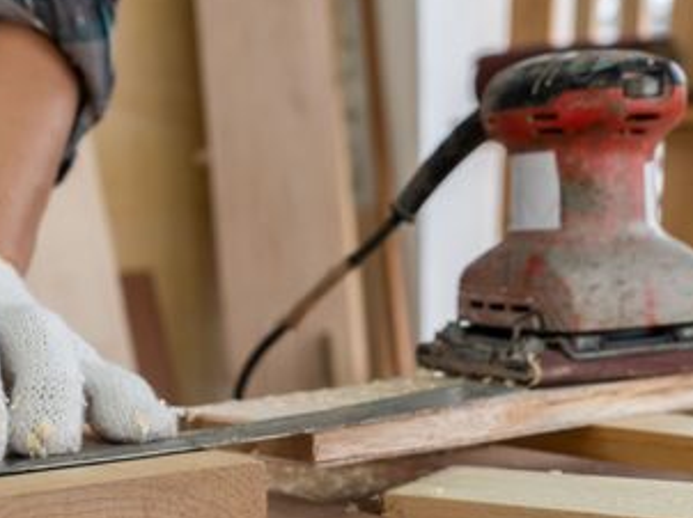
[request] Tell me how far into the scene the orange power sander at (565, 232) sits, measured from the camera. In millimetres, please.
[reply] 958 millimetres
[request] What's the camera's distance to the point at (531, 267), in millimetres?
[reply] 956 millimetres
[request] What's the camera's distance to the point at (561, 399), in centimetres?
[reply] 91.9 centimetres
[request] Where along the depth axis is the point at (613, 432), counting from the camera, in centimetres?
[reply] 93.6 centimetres
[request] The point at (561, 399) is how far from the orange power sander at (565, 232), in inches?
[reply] 3.2 inches
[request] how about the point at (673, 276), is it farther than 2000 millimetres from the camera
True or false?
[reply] false
